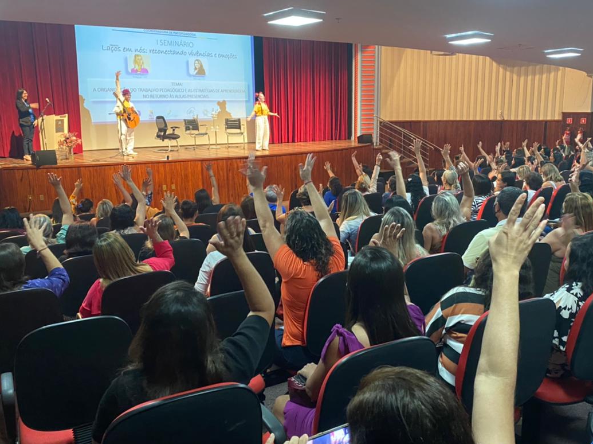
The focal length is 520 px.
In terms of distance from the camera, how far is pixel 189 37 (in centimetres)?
1286

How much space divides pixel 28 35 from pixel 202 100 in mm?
3943

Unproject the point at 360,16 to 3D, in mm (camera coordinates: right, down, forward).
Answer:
(741, -2361, 5957)

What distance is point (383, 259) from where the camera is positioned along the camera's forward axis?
1924mm

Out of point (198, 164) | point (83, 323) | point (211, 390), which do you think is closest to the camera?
point (211, 390)

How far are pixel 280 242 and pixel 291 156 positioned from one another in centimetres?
837

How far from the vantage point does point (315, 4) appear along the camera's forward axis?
17.2 ft

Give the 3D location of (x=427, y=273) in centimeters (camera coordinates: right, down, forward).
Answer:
(78, 31, 304)

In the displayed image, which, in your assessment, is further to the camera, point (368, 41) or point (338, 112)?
point (338, 112)

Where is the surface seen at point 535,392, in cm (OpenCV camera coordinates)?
(108, 77, 228)

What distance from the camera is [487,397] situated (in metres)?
1.12

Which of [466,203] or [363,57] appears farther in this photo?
[363,57]

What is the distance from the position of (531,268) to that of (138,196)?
4003 millimetres

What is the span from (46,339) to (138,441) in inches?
35.4

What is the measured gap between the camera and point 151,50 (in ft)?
40.6

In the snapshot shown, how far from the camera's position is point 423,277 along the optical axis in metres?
3.03

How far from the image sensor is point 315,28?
6.94m

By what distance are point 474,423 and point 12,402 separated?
199 centimetres

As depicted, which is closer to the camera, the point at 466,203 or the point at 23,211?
the point at 466,203

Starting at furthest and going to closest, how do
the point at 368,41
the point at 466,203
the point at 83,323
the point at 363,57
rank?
the point at 363,57 > the point at 368,41 > the point at 466,203 > the point at 83,323

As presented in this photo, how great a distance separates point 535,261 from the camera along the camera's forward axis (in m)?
3.39

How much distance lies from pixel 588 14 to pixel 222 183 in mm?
6766

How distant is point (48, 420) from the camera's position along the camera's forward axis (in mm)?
2118
